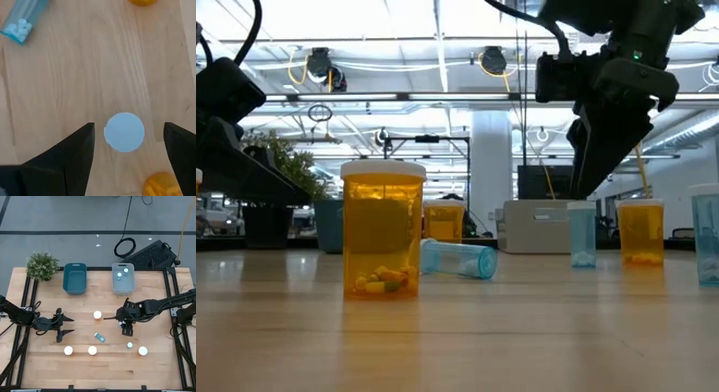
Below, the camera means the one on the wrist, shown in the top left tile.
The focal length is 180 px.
- to reach the small upright blue bottle at (124, 131) the gripper should move how much each direction in its frame
Measure in cm.
- Left 0.2 centimetres, down 0.6 centimetres and forward 0.6 centimetres
